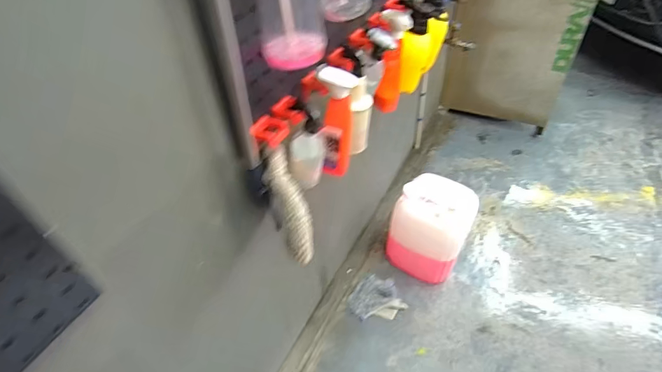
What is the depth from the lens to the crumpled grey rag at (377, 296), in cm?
153.7
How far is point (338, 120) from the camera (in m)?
0.871
